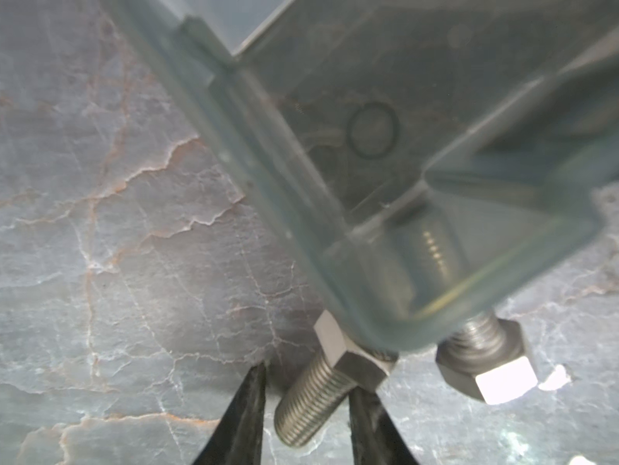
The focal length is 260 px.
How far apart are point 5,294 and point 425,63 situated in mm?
162

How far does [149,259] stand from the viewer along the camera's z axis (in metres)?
0.091

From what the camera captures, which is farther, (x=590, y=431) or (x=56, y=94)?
(x=590, y=431)

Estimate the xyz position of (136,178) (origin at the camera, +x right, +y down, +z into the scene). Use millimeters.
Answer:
(-57, -17, 85)

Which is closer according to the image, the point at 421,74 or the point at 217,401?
the point at 421,74

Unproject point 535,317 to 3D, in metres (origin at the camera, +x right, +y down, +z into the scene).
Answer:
(0.078, 0.028, 0.091)

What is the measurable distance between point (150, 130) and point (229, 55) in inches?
1.30

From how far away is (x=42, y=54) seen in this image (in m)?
0.077

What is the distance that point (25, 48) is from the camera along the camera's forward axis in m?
0.077

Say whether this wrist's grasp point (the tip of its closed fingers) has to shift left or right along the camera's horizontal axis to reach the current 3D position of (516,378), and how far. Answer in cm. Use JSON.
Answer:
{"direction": "right", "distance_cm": 5.7}

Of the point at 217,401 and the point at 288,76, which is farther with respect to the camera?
the point at 217,401

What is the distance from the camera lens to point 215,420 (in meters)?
0.106

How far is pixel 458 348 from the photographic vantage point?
0.256 feet

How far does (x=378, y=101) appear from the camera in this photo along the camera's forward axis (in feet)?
0.246

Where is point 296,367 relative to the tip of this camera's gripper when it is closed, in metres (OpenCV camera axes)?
(-0.003, -0.002, 0.005)

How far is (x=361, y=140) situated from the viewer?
0.254ft

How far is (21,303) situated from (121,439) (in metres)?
0.065

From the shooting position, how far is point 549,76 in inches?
2.86

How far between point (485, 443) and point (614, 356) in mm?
55

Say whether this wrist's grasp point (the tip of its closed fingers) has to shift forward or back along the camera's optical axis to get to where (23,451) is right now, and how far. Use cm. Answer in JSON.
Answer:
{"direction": "forward", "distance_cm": 1.9}

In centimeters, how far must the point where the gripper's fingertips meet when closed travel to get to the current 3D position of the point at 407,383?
4.0

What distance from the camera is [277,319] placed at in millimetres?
95

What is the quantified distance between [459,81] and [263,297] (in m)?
0.087

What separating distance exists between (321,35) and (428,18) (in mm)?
29

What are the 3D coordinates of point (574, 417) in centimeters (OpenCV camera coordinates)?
(10.1, 6.6, 10.0)
